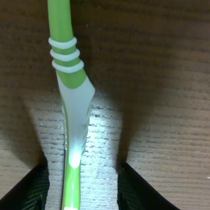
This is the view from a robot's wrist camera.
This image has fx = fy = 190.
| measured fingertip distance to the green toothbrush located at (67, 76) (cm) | 5.7 |
